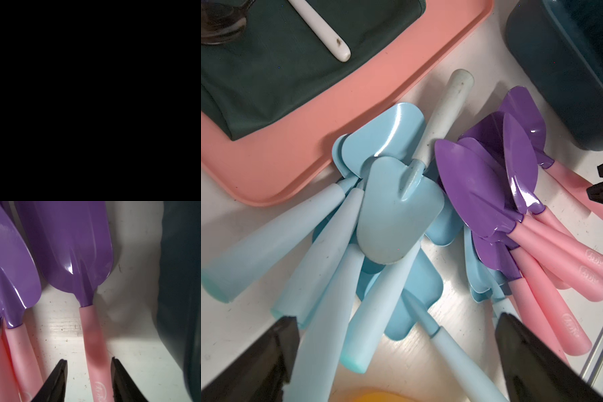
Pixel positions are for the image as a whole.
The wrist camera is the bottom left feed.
From the wrist camera view, how far is the outermost purple shovel at pixel (92, 336) from the fingertips in inches? A rough figure will do. approx. 1 inch
